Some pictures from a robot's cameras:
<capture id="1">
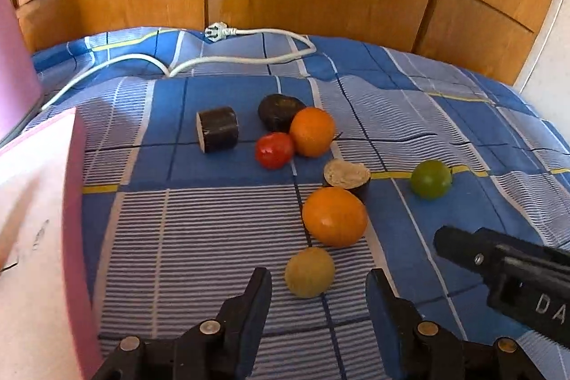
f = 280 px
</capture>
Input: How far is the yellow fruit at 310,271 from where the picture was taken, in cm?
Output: Around 13.4cm
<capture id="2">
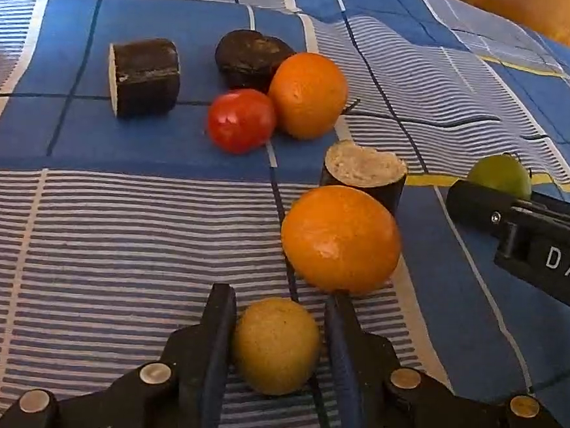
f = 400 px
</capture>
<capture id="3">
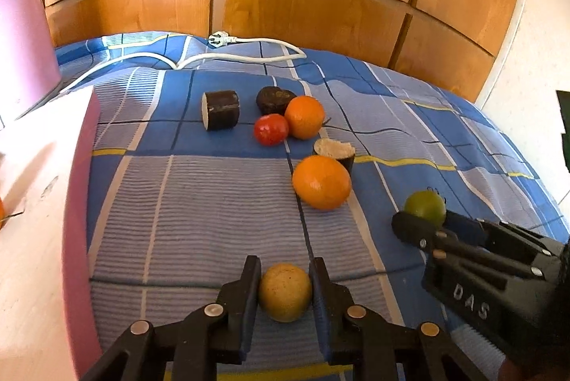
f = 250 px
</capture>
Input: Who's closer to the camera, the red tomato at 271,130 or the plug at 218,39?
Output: The red tomato
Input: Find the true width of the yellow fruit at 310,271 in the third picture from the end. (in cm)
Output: Around 2.7cm
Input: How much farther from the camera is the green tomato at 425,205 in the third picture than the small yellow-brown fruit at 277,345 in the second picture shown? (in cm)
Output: 4.7cm
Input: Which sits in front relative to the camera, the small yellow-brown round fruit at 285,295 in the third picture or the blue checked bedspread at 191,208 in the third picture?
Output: The small yellow-brown round fruit
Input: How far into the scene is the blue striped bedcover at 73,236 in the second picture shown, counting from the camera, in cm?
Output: Around 12.2cm
